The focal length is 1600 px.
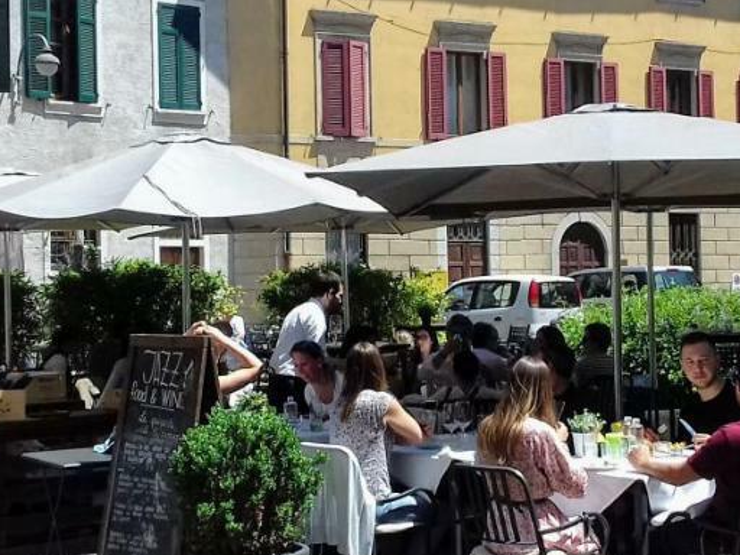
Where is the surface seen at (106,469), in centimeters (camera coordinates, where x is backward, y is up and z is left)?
(-864, -102, 140)

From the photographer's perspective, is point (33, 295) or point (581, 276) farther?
point (581, 276)

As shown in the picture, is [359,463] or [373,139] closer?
[359,463]

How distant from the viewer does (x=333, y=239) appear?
2604 cm

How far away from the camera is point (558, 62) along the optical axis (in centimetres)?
2886

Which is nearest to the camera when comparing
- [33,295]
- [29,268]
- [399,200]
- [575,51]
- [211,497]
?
[211,497]

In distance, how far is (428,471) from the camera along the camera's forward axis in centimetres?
791

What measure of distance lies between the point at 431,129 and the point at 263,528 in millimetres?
20518

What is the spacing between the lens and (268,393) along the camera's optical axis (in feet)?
40.5

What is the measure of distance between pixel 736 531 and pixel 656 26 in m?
24.7

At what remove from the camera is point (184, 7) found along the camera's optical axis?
81.5 feet

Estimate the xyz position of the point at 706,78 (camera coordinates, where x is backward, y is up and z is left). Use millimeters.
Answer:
(-30827, 3876, -6553)

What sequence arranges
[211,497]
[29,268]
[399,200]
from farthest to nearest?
[29,268] > [399,200] > [211,497]

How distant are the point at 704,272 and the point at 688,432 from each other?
78.4ft

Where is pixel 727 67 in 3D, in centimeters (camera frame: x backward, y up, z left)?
(-3121, 416, -707)

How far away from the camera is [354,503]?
24.7 feet

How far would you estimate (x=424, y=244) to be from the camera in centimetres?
2766

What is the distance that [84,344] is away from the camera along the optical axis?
17731 millimetres

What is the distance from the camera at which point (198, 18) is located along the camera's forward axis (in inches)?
986

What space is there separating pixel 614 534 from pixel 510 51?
71.7ft

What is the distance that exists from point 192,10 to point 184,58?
2.56 feet

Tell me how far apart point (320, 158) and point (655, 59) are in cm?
784

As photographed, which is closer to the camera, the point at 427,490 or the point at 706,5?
the point at 427,490
